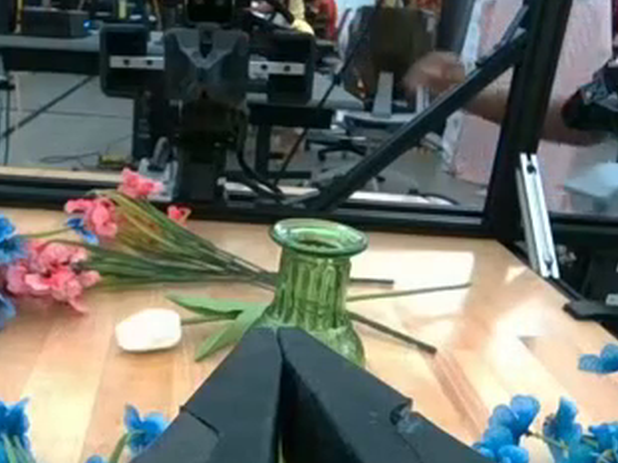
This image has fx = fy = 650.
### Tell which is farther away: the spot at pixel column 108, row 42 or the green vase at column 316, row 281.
the spot at pixel column 108, row 42

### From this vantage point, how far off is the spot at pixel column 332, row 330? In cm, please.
33.5 centimeters

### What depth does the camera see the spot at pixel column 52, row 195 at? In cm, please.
72.5 centimeters

